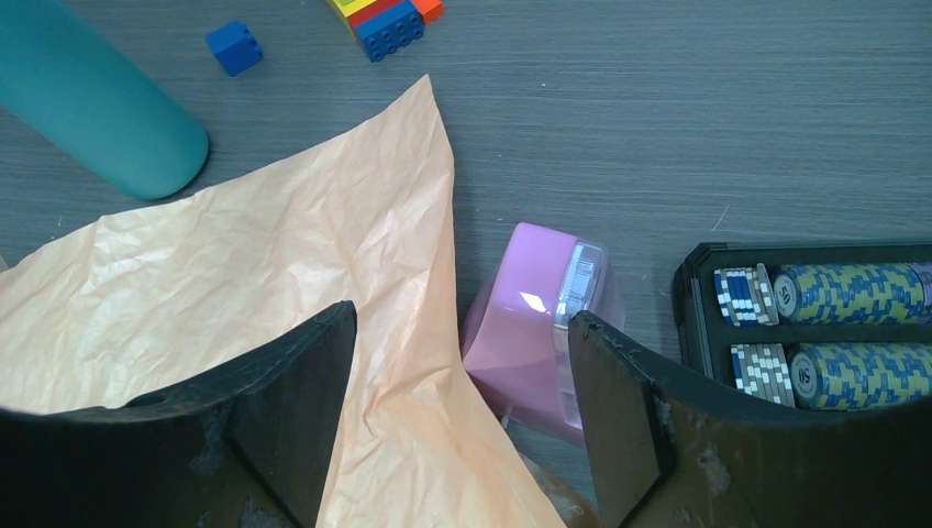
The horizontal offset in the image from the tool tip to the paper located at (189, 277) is 0.25 m to the left.
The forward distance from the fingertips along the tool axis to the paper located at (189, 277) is 0.18 m.
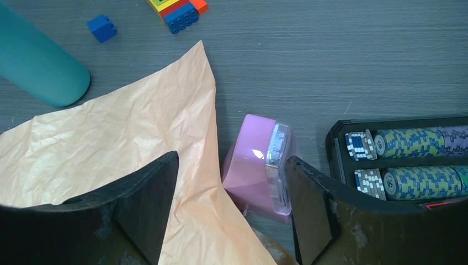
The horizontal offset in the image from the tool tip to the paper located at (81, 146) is 0.27 m to the left.
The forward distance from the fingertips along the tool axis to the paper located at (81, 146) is 0.16 m.
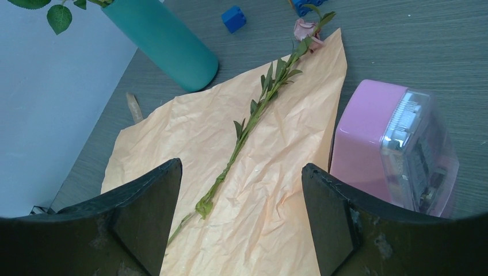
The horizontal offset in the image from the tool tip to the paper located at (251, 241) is 0.01 m to the right.
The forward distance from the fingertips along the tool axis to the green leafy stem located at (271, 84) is 0.25 m.
